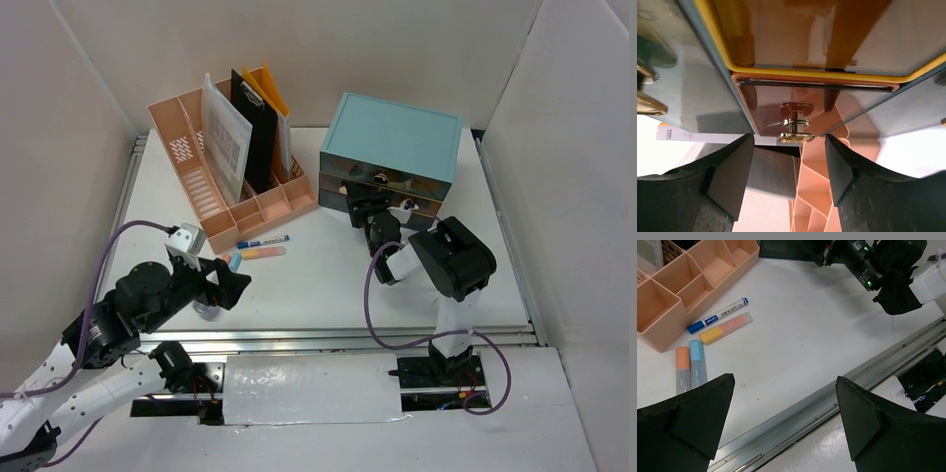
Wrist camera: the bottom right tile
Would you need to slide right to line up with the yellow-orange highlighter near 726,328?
No
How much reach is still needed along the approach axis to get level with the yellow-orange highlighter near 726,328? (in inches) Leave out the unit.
8.5
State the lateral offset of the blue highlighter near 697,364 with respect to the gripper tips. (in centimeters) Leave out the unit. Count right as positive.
-17.4
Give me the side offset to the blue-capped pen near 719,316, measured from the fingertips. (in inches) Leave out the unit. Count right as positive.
-5.9
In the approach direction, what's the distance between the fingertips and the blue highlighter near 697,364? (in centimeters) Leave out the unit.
13.4
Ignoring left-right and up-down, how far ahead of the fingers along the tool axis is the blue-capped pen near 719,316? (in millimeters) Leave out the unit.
241
